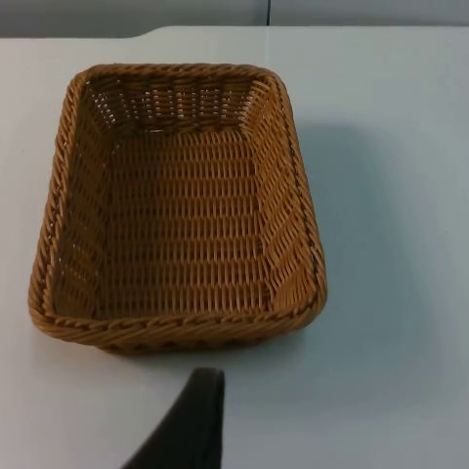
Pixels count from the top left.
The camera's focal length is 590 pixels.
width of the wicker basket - 19.2 cm
